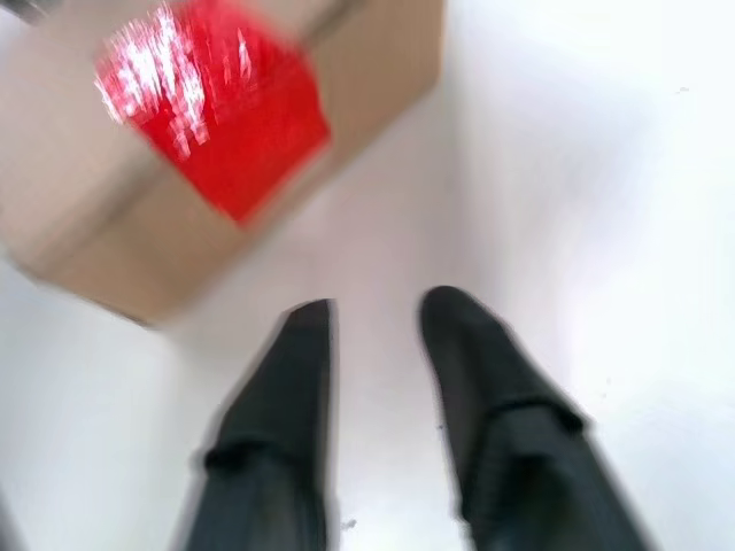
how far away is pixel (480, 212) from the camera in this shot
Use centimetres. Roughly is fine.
17
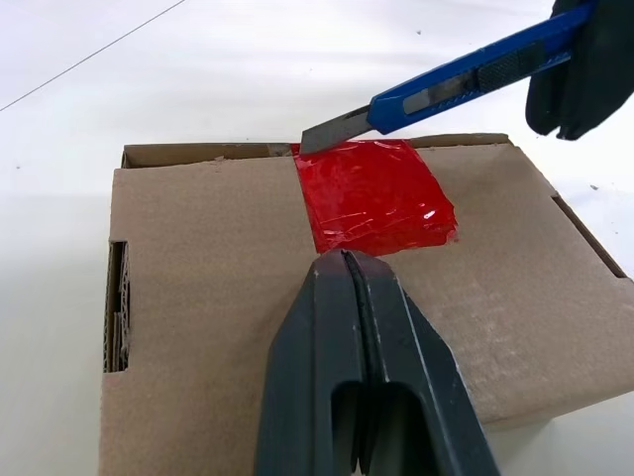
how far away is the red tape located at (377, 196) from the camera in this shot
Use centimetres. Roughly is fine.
12
